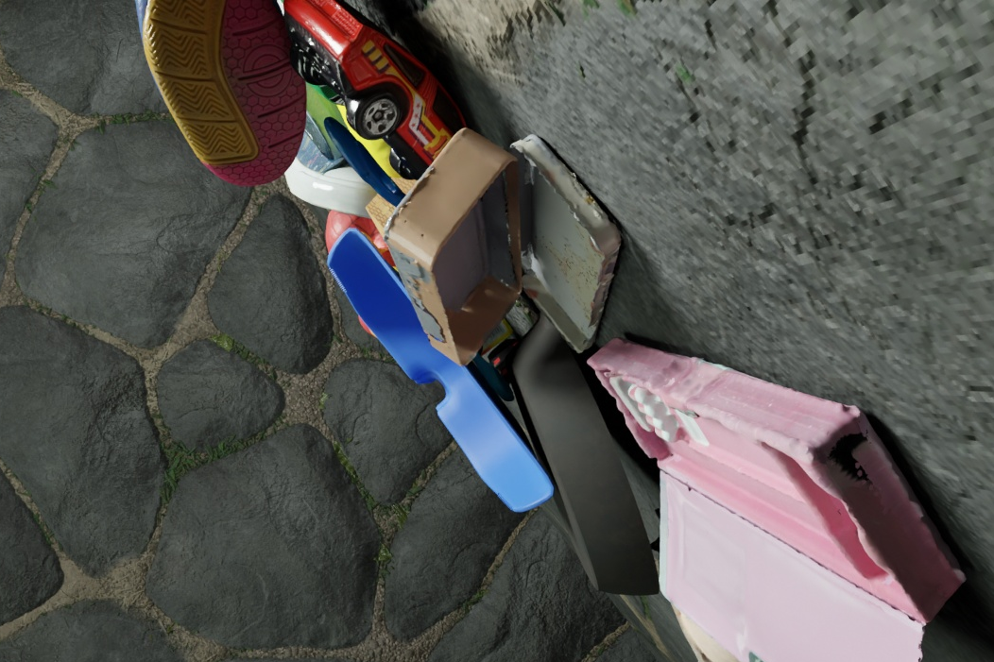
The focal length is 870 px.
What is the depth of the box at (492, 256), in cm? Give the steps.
Endpoints: (383, 234), (620, 234)
Actual size ≈ 13.9 cm
Size in pixels = 620 − 383 = 237 px
Depth = focal length × actual size / size in pixels = 870 × 13.9 / 237 = 51.0 cm
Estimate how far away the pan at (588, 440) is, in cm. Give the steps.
Endpoints: (542, 315), (644, 596)
Actual size ≈ 25.6 cm
Size in pixels = √((644 − 542)² + (596 − 315)²) = 299 px
Depth = focal length × actual size / size in pixels = 870 × 25.6 / 299 = 74.5 cm
